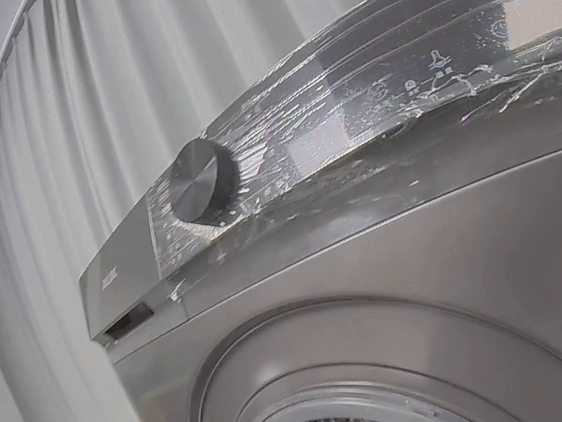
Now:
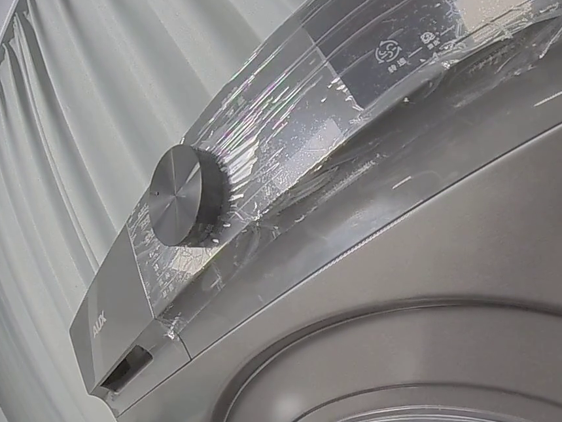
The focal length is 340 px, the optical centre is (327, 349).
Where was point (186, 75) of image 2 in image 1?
[218, 45]
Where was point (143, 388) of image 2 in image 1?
[142, 340]
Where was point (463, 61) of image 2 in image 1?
[433, 110]
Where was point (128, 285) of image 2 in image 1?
[141, 248]
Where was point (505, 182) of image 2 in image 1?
[458, 211]
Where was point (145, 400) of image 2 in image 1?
[142, 350]
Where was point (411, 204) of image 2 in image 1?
[383, 218]
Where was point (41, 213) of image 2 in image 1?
[57, 159]
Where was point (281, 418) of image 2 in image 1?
[258, 379]
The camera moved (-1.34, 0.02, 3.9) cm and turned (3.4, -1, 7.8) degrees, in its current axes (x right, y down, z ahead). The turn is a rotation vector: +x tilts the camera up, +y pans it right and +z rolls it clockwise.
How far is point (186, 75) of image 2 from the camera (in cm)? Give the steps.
Same point in image 1: (218, 45)
Lens distortion: too large to triangulate
Depth by eye ≈ 70.9 cm
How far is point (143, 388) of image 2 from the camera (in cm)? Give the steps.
Same point in image 1: (142, 340)
Lens distortion: too large to triangulate
Depth by eye ≈ 29.7 cm
